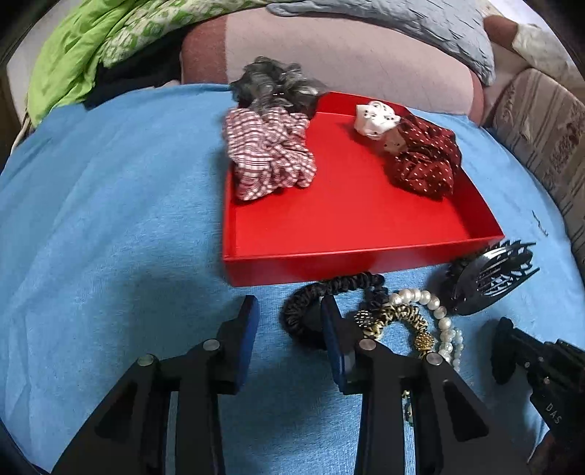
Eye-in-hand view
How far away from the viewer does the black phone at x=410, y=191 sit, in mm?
not visible

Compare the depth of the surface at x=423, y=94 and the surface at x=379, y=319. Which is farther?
surface at x=423, y=94

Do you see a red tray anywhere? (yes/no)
yes

